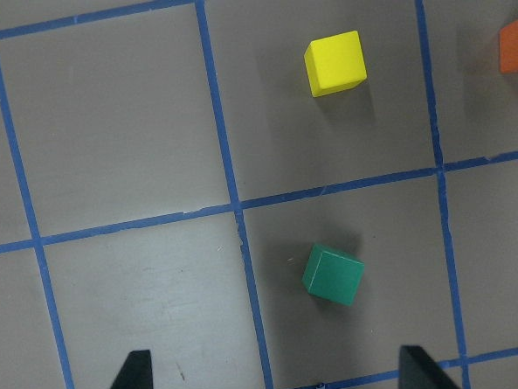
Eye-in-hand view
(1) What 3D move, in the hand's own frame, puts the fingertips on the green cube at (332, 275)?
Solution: Move 3.4 inches to the right, 1.6 inches down and 10.6 inches forward.
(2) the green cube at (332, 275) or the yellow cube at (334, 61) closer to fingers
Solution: That would be the green cube.
